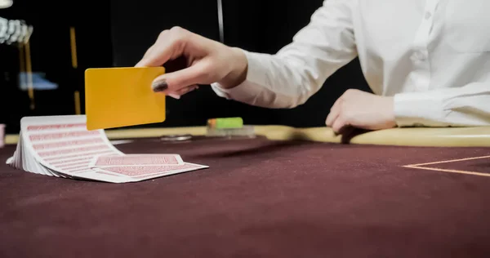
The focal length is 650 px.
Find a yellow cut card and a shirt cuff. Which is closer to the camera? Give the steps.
Yellow cut card: pixel (122, 97), depth ≈ 66.9 cm
Shirt cuff: pixel (249, 82), depth ≈ 87.2 cm
Depths: 66.9 < 87.2
Closer to the camera: yellow cut card
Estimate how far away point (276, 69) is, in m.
0.93
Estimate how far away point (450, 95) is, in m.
0.78
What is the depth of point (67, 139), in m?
0.72
